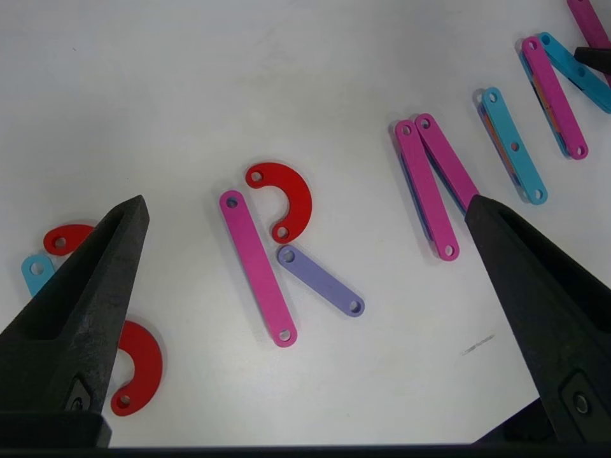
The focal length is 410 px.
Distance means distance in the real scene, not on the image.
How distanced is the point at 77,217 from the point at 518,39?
0.44m

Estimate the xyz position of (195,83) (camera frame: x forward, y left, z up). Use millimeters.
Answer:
(331, 91, 120)

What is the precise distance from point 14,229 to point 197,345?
16.2 centimetres

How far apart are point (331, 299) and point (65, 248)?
0.690ft

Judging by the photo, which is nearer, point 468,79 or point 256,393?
point 256,393

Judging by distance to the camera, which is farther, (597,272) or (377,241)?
(597,272)

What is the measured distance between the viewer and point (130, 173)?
31.3cm

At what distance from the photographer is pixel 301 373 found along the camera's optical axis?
33.9cm

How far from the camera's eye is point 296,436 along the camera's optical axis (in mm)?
334

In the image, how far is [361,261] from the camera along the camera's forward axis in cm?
35.9

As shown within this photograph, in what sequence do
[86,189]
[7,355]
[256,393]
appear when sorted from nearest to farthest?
[7,355] → [86,189] → [256,393]

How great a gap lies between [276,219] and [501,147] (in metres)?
0.23

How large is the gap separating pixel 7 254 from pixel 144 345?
12.0 centimetres

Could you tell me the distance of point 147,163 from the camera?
0.32 m

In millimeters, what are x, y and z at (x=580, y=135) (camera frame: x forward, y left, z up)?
(413, -267, 91)

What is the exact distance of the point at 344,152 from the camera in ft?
1.18

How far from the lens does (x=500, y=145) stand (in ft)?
1.30

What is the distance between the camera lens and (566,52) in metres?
0.42

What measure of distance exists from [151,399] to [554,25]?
51.5cm

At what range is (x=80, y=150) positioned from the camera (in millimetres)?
305

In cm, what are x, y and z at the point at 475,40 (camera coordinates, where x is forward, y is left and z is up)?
(40.3, -16.3, 18.2)

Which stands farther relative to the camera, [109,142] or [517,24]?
[517,24]

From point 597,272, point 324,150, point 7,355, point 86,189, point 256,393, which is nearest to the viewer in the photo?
point 7,355
